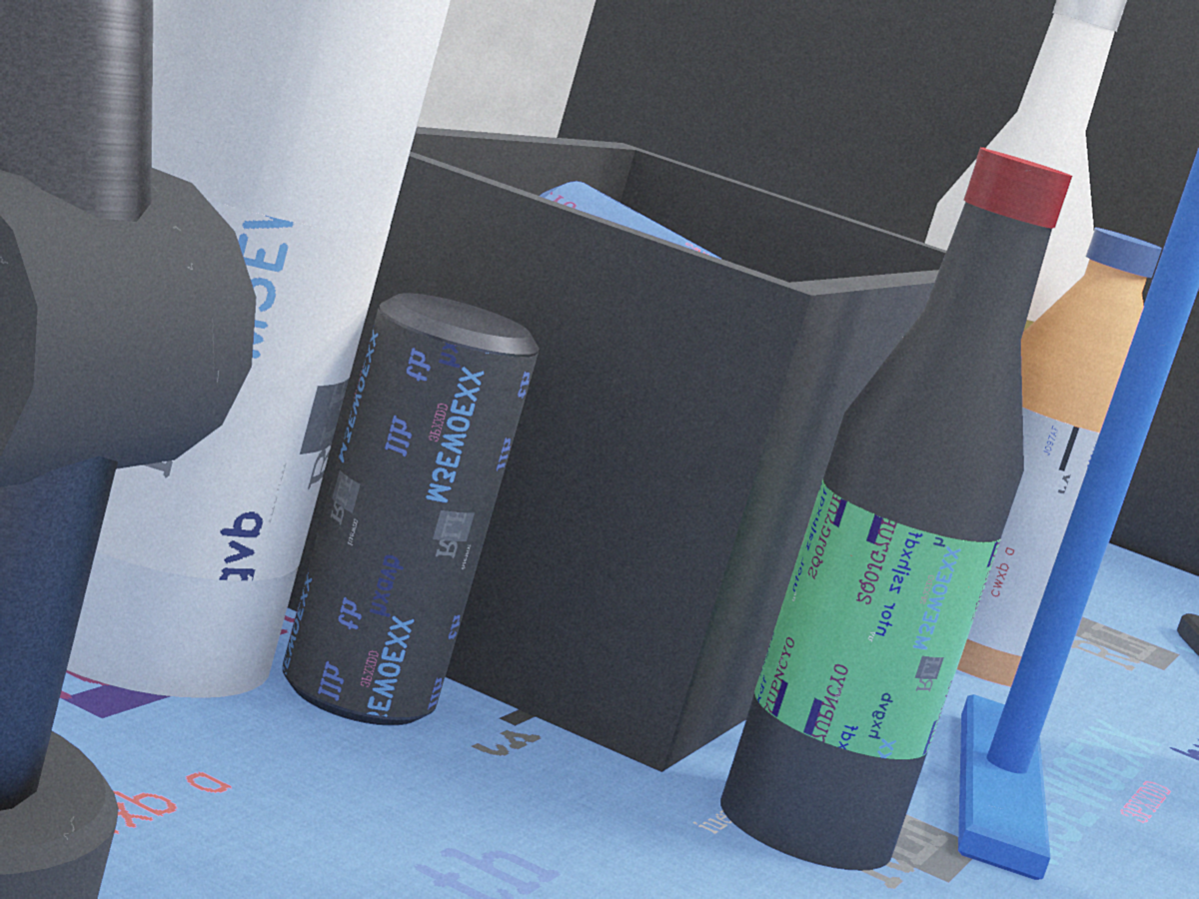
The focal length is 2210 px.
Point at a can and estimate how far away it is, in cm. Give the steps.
Pixel: (408, 508)
Endpoints: (347, 718), (465, 304)
Apparent size = √((465 − 347)² + (718 − 304)²) = 430 px
Physical size ≈ 13.9 cm
Depth = focal length × physical size ÷ apparent size = 2210 × 13.9 ÷ 430 = 71.4 cm
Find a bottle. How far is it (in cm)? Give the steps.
Pixel: (899, 546)
Endpoints: (795, 857), (1028, 160)
Apparent size = √((1028 − 795)² + (857 − 160)²) = 735 px
Physical size ≈ 23.2 cm
Depth = focal length × physical size ÷ apparent size = 2210 × 23.2 ÷ 735 = 69.8 cm
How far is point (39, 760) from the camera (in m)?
0.52
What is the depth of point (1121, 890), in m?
0.77
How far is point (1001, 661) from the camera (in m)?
0.97
